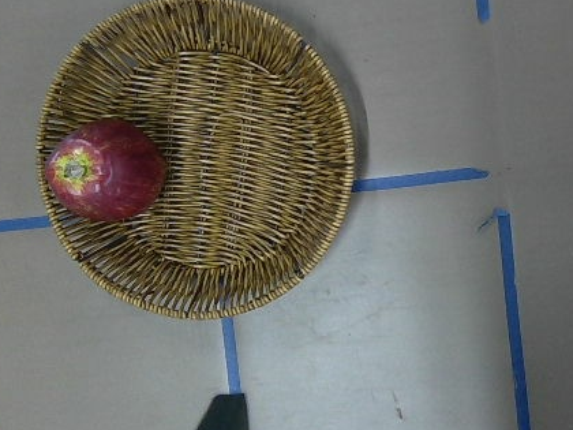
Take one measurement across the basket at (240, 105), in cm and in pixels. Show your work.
Physical span ~ 25.1 cm
Edges: (38, 156), (354, 156)
Apparent span = 354 - 38 = 316 px
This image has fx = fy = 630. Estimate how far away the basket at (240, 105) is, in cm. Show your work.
Distance = focal length * physical span / apparent span = 630 * 25.1 / 316 = 50.0 cm
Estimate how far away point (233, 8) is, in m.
0.486
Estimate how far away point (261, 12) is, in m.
0.480
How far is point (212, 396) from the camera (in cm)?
53.8
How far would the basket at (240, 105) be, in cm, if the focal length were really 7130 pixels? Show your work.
Distance = focal length * physical span / apparent span = 7130 * 25.1 / 316 = 566.3 cm
